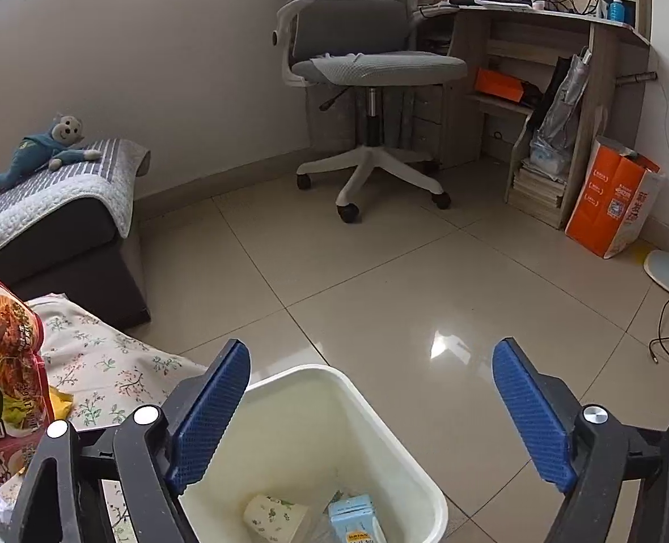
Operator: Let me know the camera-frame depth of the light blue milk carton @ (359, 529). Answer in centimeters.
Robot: Roughly 36.1cm.
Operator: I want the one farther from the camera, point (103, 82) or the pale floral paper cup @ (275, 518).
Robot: I'd go with point (103, 82).
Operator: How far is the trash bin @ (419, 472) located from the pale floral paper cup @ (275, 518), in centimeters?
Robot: 28.2cm or so.
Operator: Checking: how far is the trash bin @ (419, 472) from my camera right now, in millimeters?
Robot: I'd say 249mm.
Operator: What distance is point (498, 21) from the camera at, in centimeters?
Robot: 108.2cm.
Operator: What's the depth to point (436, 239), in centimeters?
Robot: Roughly 98.9cm from the viewpoint.
